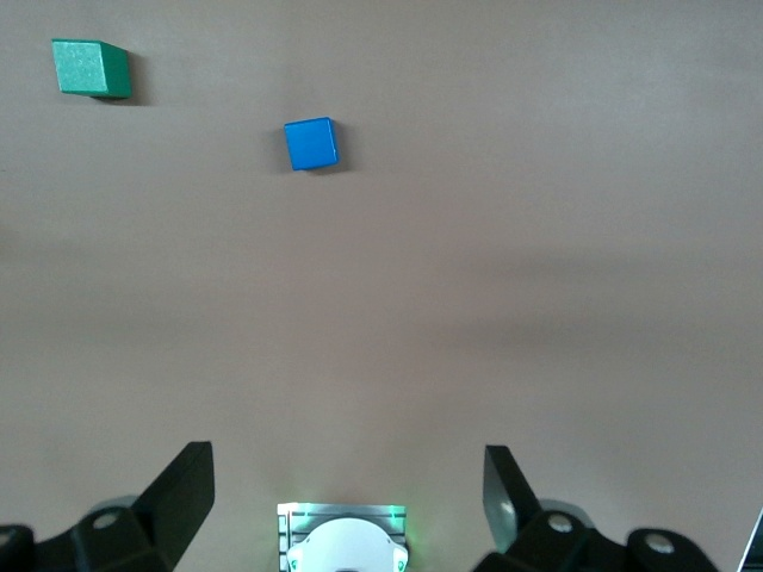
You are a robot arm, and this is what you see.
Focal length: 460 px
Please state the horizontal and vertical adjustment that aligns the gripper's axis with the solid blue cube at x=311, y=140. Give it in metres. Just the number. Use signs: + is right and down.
[-0.064, -0.178]
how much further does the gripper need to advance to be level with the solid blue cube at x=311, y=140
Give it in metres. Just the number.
0.352
